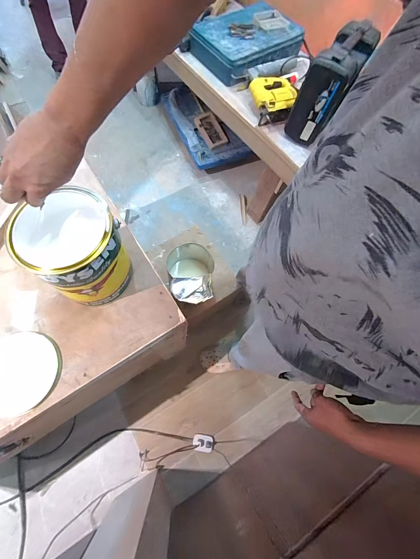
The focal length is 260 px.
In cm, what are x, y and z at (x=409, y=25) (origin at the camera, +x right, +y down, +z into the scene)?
(13.2, -16.9, 16.8)

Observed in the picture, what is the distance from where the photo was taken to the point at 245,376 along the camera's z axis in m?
1.27

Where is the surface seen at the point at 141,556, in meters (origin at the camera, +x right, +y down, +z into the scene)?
(-0.157, 0.617, 0.607)

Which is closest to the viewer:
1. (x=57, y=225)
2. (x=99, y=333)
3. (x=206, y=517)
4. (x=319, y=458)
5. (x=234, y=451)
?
(x=57, y=225)

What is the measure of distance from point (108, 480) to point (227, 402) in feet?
1.87

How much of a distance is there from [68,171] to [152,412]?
1116 mm

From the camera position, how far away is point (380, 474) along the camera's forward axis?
23.61 inches

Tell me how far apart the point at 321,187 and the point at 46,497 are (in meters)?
1.40

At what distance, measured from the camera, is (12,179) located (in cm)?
30.0

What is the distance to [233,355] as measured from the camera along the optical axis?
3.741ft

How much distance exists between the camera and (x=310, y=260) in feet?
0.78

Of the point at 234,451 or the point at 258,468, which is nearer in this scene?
the point at 258,468

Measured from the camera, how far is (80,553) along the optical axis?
850mm

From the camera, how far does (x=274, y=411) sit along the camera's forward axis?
1.27 meters

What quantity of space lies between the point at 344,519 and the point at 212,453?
2.279 feet

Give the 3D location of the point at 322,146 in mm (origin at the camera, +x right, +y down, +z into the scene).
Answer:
(111, -134, 254)

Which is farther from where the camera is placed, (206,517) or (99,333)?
(206,517)

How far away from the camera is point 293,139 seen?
1044mm

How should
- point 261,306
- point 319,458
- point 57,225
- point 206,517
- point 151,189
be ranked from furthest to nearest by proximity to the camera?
point 151,189 → point 319,458 → point 206,517 → point 57,225 → point 261,306

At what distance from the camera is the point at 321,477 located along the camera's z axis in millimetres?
796

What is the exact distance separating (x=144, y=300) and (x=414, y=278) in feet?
1.62

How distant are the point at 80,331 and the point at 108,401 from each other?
0.77 m

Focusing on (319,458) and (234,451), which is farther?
(234,451)
